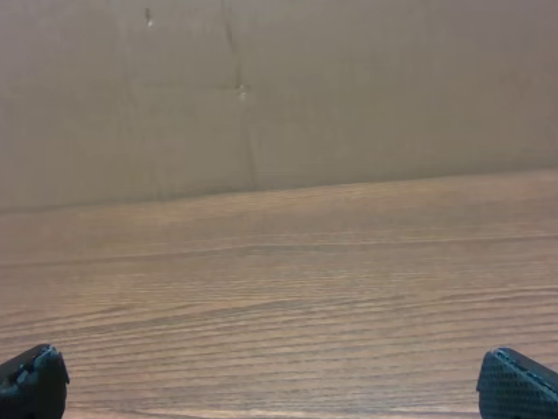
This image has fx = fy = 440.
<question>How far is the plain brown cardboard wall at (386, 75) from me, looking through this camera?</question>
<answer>The plain brown cardboard wall at (386, 75) sits about 585 mm away.</answer>
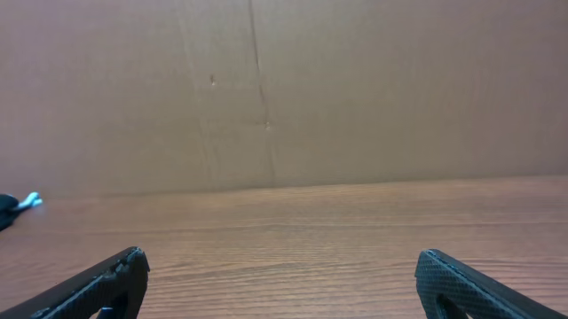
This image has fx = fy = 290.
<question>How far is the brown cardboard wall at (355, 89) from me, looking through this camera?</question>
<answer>The brown cardboard wall at (355, 89) sits about 593 mm away.</answer>
